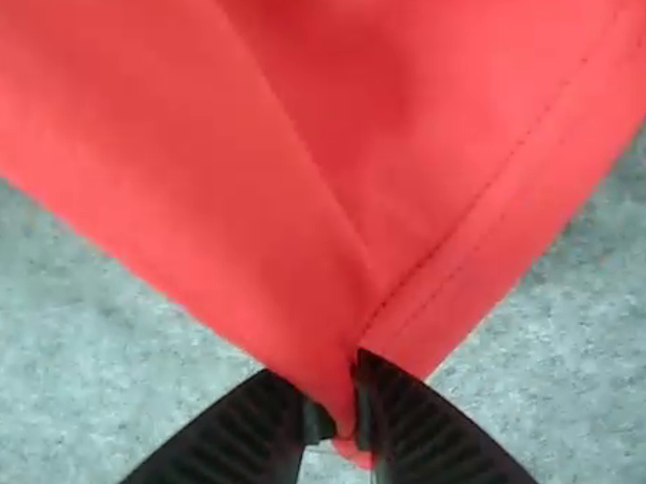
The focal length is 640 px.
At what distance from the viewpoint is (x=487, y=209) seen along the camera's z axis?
14.7 centimetres

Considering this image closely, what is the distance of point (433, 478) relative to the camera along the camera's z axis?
0.307 ft

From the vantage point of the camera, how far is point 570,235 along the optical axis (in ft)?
0.53

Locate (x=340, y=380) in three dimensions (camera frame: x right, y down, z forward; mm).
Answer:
(3, 27, 127)

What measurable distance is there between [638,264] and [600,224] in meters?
0.02

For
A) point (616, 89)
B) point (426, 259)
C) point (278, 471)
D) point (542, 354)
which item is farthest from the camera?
point (542, 354)

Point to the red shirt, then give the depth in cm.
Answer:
[347,129], 14.9 cm

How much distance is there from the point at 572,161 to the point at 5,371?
0.18 m

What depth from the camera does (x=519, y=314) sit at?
17.5cm

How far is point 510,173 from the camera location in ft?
0.47

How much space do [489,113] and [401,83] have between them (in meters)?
0.02

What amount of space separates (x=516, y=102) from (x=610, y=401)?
0.333 feet

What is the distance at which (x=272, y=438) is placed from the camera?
0.341 ft

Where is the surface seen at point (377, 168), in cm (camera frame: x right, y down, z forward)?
(1.3, -1.7, 15.1)

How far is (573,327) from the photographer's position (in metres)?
0.17

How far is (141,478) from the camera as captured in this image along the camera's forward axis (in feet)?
0.30

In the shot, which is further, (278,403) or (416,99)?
(416,99)

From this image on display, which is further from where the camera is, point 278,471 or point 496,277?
point 496,277
